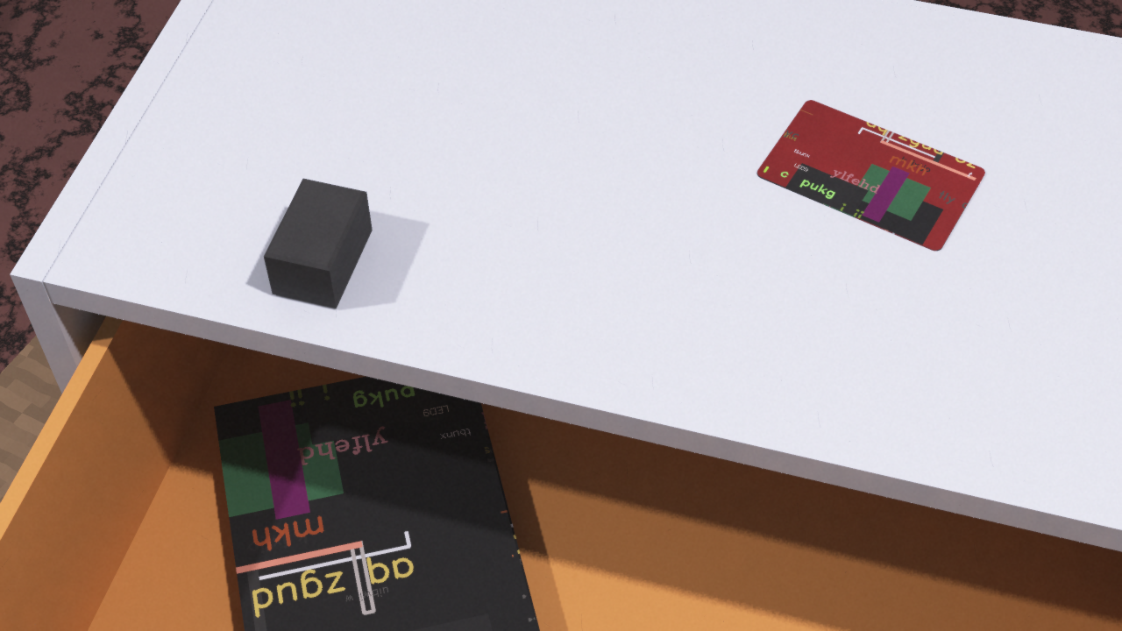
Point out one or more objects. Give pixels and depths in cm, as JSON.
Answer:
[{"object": "block", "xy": [318, 243], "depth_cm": 64.1}]

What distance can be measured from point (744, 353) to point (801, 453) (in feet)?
0.166

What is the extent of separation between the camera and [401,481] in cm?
76.9

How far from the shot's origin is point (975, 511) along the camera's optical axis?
0.608 metres

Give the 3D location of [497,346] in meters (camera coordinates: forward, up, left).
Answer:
(0.643, -0.012, 0.025)

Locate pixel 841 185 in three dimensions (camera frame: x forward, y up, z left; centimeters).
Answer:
(69.4, 5.6, -12.1)

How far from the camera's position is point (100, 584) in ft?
2.440

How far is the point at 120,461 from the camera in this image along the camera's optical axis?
736 mm

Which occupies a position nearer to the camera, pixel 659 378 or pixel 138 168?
pixel 659 378

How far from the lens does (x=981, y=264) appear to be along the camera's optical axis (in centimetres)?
66.9

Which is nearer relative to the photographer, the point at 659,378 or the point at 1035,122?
the point at 659,378

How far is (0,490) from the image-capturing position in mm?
1182

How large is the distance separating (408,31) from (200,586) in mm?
278

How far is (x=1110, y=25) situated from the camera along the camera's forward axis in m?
2.509

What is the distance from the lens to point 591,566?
0.761 metres

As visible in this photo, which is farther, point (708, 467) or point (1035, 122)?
point (708, 467)

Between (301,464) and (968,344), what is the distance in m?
0.322

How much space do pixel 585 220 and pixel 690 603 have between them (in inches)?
7.60
